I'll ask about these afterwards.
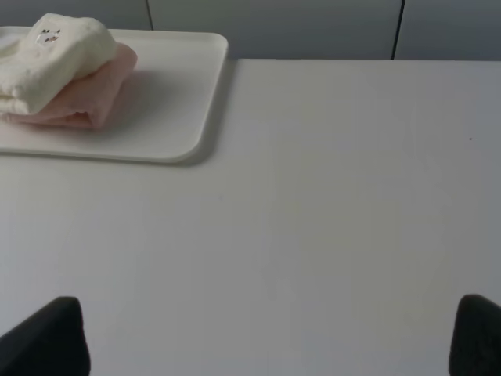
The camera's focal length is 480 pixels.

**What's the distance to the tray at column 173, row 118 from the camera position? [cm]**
~58.8 cm.

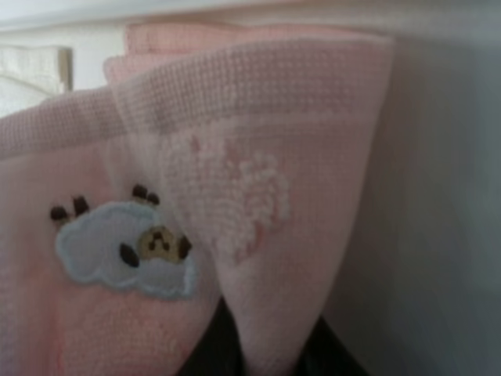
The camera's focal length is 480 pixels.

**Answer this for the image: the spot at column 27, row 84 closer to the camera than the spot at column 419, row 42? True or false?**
False.

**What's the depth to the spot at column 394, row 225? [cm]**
~12.0 cm.

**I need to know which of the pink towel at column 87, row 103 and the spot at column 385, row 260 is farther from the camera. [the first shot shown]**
The pink towel at column 87, row 103.

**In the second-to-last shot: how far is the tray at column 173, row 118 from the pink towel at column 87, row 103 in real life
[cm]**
~10.0 cm.

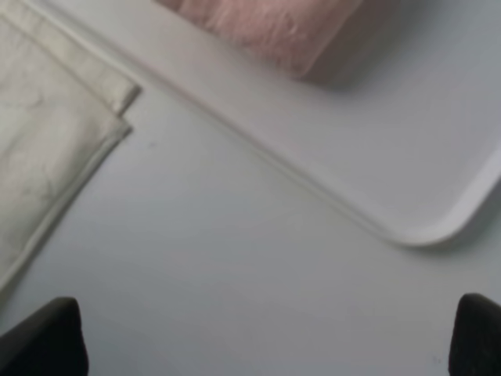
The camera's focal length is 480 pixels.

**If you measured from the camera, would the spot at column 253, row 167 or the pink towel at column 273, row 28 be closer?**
The pink towel at column 273, row 28.

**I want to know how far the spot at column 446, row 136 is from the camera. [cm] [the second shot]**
~10.9 cm.

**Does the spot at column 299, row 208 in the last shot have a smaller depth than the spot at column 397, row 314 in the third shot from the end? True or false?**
True.

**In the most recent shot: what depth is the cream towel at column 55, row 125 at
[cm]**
~31.5 cm.

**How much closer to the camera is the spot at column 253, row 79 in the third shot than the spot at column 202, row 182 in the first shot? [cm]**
20.3 cm.

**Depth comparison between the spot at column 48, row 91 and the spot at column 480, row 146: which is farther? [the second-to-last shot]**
The spot at column 48, row 91.

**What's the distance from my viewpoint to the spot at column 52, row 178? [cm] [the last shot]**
~31.3 cm.

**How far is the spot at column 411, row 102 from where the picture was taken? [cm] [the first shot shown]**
~59.1 cm.

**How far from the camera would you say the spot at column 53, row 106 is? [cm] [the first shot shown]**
~54.9 cm.

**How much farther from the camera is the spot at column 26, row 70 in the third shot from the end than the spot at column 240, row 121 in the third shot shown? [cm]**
21.4 cm.

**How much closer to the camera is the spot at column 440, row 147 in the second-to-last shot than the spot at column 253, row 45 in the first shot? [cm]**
65.4 cm.

